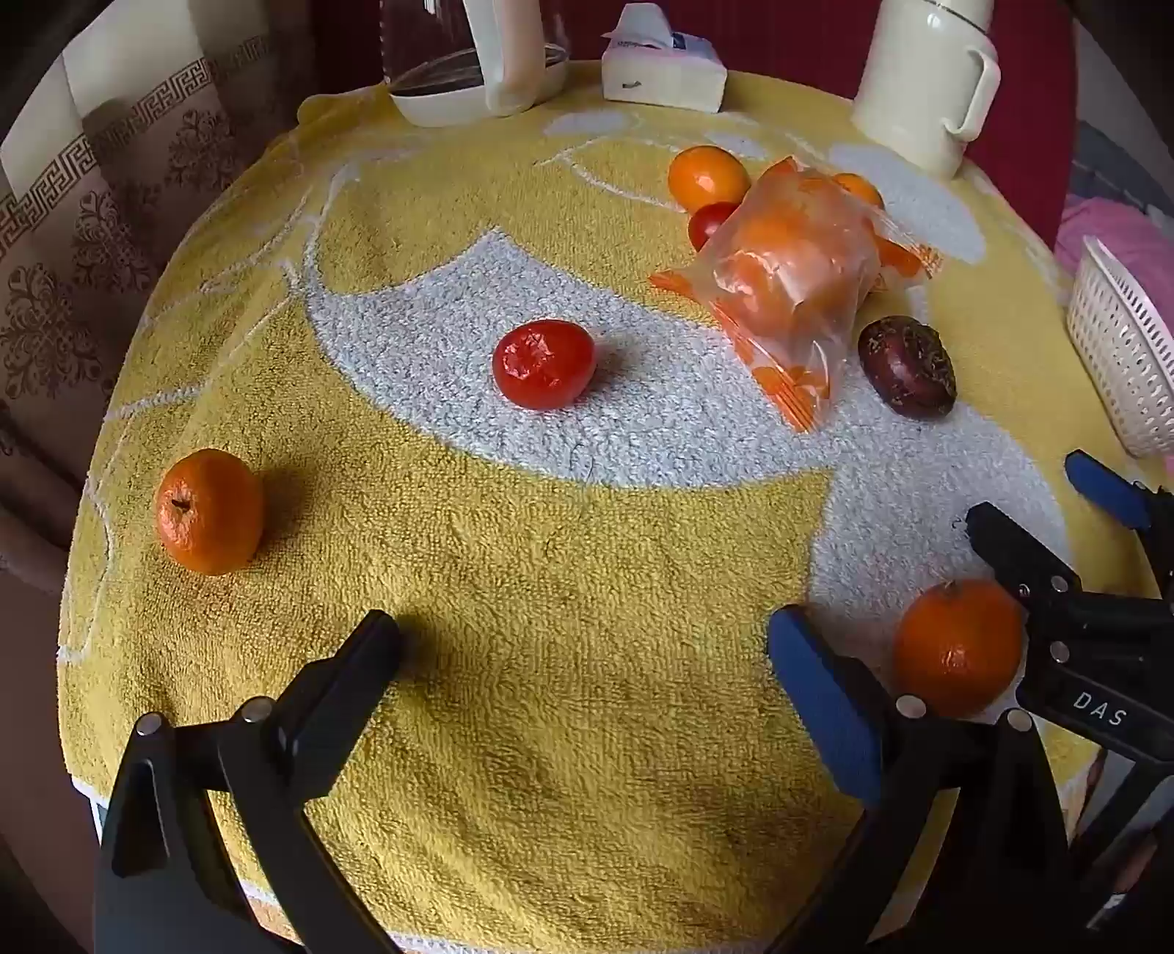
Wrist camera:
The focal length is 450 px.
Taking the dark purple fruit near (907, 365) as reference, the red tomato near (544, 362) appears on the left side in the photo.
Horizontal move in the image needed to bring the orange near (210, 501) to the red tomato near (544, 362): right.
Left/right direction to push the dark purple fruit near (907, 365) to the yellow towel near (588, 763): left.
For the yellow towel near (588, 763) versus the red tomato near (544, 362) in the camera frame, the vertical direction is down.
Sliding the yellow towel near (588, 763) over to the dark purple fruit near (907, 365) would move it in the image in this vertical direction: up.
